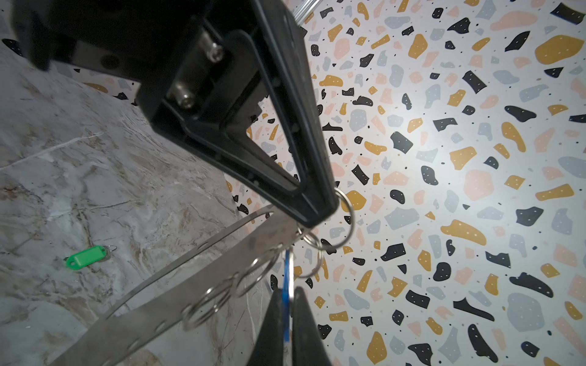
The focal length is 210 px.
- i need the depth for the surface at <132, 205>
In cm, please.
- 42.3 cm
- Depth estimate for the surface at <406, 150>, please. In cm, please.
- 51.8 cm
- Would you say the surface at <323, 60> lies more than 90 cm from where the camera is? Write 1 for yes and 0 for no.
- 0
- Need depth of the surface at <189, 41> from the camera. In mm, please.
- 69 mm
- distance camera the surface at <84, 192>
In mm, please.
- 368 mm
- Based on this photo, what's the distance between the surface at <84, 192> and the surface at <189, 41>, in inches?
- 17.8 in
